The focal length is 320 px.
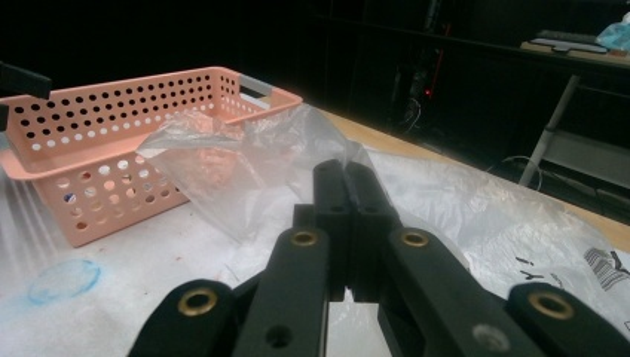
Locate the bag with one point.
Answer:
[245, 156]

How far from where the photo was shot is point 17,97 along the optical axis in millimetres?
364

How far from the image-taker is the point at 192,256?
0.284 metres

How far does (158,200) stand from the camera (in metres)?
0.319

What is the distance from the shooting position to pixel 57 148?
1.330ft

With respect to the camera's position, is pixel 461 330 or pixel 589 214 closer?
pixel 461 330

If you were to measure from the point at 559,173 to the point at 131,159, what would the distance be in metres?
1.730

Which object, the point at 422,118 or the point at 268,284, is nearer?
the point at 268,284

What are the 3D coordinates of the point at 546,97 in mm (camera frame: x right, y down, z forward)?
(1020, -360, 1404)

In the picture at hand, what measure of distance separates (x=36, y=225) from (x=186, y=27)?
3.592ft

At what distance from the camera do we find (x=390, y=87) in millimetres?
1628

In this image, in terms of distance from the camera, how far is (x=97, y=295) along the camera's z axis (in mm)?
246

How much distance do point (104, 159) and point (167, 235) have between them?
0.087 metres

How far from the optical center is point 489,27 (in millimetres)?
1641

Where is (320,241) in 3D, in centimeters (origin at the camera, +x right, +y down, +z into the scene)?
(0.1, 1.4, 7.1)

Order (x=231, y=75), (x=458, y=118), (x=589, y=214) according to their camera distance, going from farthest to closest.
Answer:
(x=458, y=118) → (x=231, y=75) → (x=589, y=214)

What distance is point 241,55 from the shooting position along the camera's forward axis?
1.437 meters

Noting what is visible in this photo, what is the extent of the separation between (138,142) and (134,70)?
2.694ft
